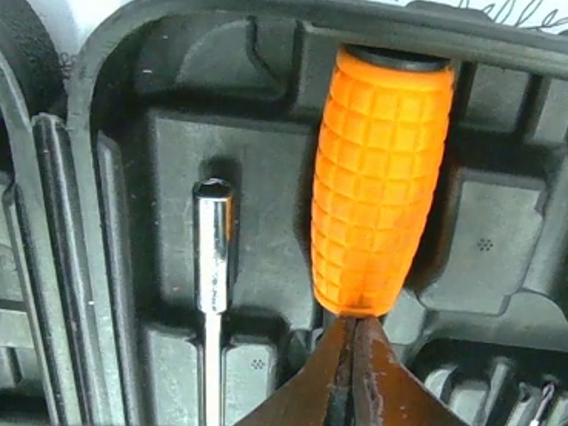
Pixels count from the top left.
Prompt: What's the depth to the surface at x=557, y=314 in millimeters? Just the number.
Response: 149

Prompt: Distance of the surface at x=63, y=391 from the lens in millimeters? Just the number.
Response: 149

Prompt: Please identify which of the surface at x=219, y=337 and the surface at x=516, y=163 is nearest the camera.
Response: surface at x=516, y=163

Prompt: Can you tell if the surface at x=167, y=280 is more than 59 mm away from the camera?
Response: yep

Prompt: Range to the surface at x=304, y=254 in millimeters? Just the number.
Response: 132

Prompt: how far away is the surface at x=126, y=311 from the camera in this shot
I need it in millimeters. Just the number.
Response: 135

